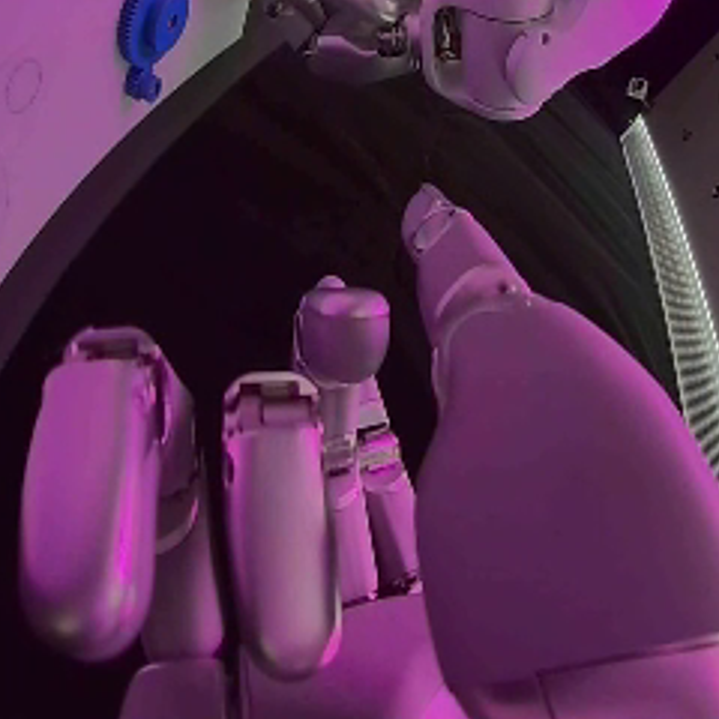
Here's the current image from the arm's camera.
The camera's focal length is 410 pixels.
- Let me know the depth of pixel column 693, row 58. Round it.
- Approximately 6 feet.
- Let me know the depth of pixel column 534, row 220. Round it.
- Approximately 4 feet.
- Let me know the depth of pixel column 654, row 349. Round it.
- Approximately 5 feet.
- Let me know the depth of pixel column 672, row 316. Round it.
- Approximately 5 feet.
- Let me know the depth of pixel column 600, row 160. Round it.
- Approximately 6 feet.
